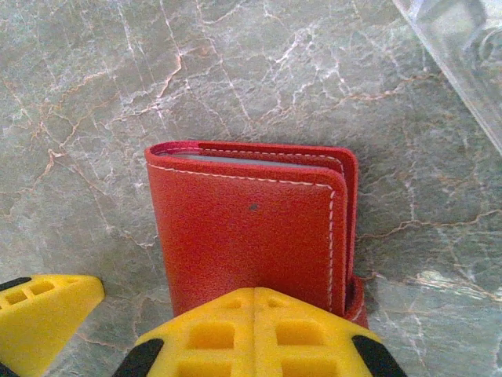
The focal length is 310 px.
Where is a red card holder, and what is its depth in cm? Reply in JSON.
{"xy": [246, 221], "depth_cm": 8.8}
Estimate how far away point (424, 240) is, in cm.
9.1
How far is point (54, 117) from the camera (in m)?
0.158
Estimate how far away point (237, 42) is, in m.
0.101
